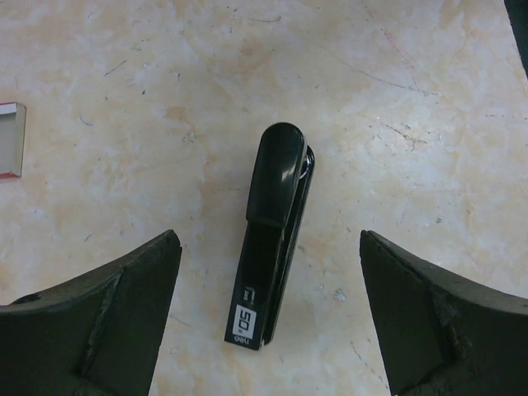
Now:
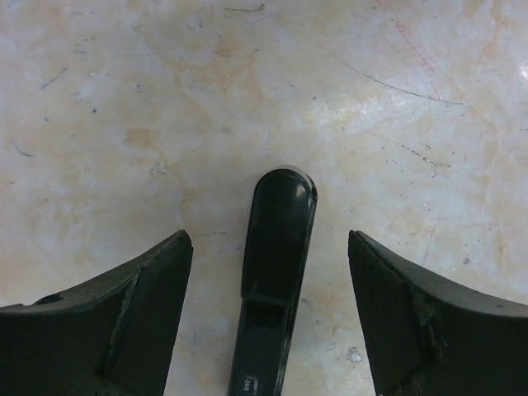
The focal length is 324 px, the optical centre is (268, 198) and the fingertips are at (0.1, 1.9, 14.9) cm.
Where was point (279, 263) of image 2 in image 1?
[276, 191]
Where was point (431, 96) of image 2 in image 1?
[411, 87]
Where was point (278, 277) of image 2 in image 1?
[275, 202]
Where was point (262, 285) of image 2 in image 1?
[262, 209]
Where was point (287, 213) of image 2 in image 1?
[284, 152]
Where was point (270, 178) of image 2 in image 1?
[273, 127]
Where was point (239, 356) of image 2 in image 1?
[241, 270]
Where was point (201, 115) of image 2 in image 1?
[226, 97]
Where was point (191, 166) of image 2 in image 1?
[215, 136]
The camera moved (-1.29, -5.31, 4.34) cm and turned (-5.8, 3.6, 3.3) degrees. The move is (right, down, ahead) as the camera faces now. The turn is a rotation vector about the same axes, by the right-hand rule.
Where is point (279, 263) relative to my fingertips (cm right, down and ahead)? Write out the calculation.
In image 1: (276, 191)
Lens distortion: small
Corrected for the turn = (276, 191) rotated by (5.8, -3.6, -3.3) degrees = (254, 158)
Disparity in y = 158 − 263 = -105 px
Pixels from centre = 158 − 198 = -40 px
Depth = (focal length × move down − pixels from centre × move ahead) / disparity = (324 × (-5.31) − (-40) × 4.34) / (-105) = (-1720.44 − (-173.6)) / (-105) = -1546.84 / (-105) = 14.7 cm
Right of the camera = (x − centre x) × depth / focal length = (279 − 268) × 14.7 / 324 = 0.5 cm
Down from the camera = (y − centre y) × depth / focal length = (263 − 198) × 14.7 / 324 = 2.9 cm
From the fingertips = (right, down, depth) − fingertips = (0.5, 2.9, 14.7) − (0.1, 1.9, 14.9) = (0.4, 1.0, -0.2) cm
Between the fingers? yes
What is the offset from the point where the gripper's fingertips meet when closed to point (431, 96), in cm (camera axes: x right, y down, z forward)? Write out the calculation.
In image 1: (411, 87)
Lens distortion: small
Corrected for the turn = (411, 87) rotated by (5.8, -3.6, -3.3) degrees = (385, 45)
Disparity in y = 45 − 96 = -51 px
Pixels from centre = 45 − 198 = -153 px
Depth = (focal length × move down − pixels from centre × move ahead) / disparity = (324 × (-5.31) − (-153) × 4.34) / (-51) = (-1720.44 − (-664.02)) / (-51) = -1056.42 / (-51) = 20.7 cm
Right of the camera ≈ 10.5 cm
Down from the camera ≈ -6.7 cm
From the fingertips = (right, down, depth) − fingertips = (10.5, -6.7, 20.7) − (0.1, 1.9, 14.9) = (10.4, -8.6, 5.8) cm
Between the fingers? no
